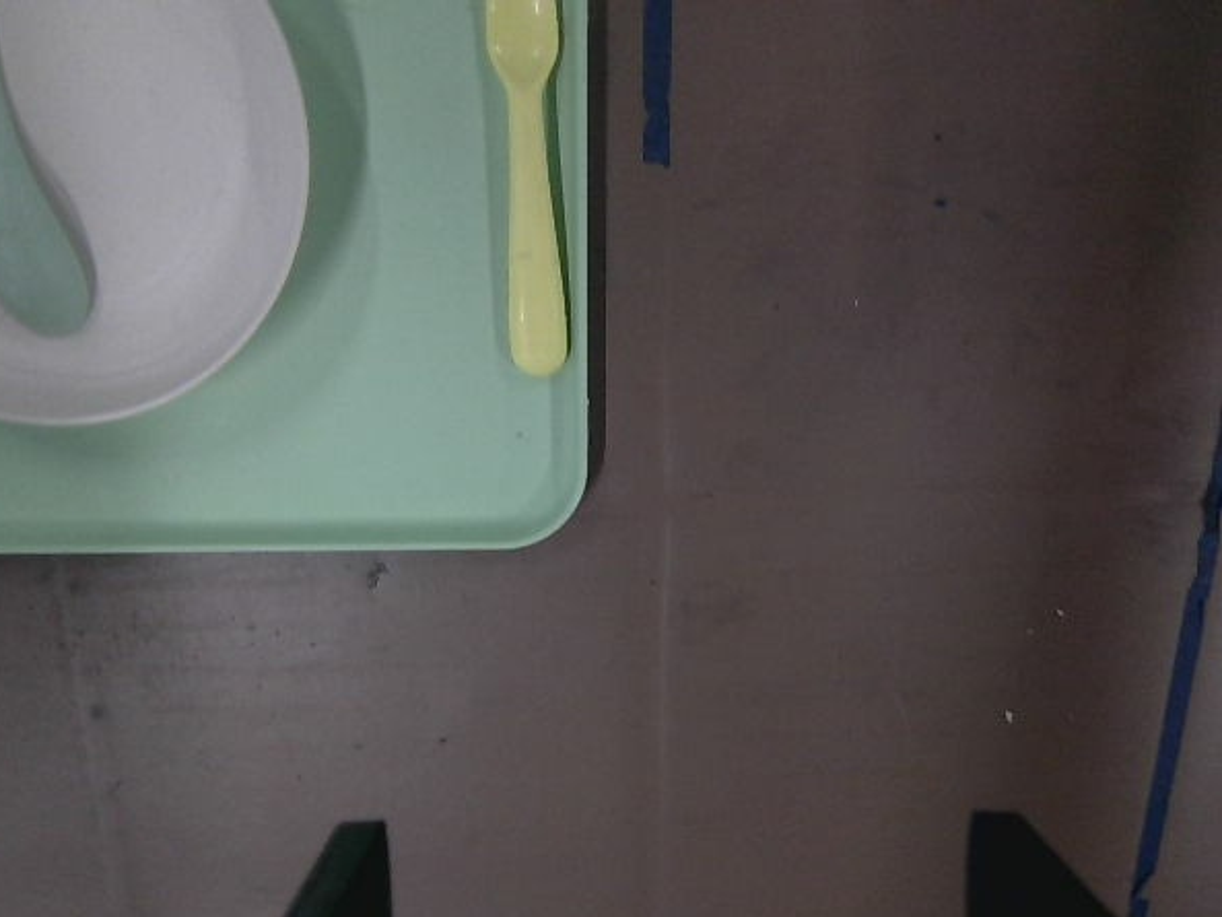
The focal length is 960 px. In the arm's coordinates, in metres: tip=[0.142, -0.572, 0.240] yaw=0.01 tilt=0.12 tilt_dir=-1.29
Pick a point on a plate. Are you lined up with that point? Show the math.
Plate: pixel (159, 112)
Going straight down, the gripper lands at: (616, 514)
Error right in the image ≈ -0.160 m
Error up in the image ≈ 0.157 m
Image right, in the arm's axes = (cos(yaw), sin(yaw)) = (cos(0.01), sin(0.01)) = (1.000, 0.010)
Image up, in the arm's axes = (-sin(yaw), cos(yaw)) = (-0.010, 1.000)
Move = error right × image right + error up × image up = -0.160 × (1.000, 0.010) + 0.157 × (-0.010, 1.000) = (-0.162, 0.155) m
Goal = tip + move = (0.142, -0.572) + (-0.162, 0.155) = (-0.020, -0.417) m
Length of the move = √((-0.162)² + 0.155²) = 0.224 m
Lined up (within 0.02 m)? 0.224 ≥ 0.02, so no
